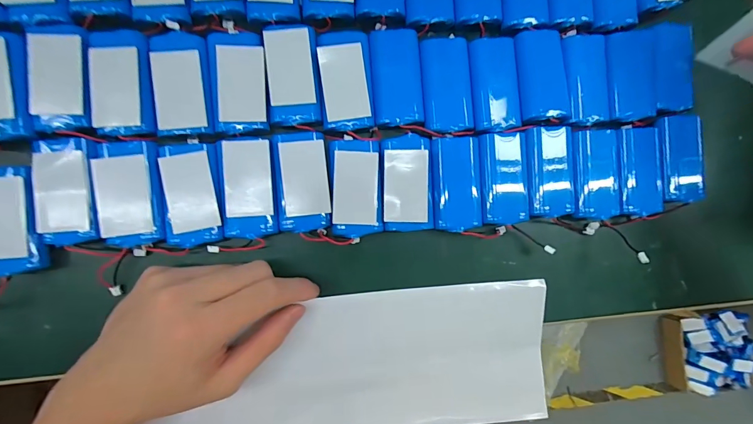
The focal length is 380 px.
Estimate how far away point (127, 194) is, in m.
0.244
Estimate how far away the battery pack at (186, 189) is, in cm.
25.4
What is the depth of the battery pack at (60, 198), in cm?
24.1
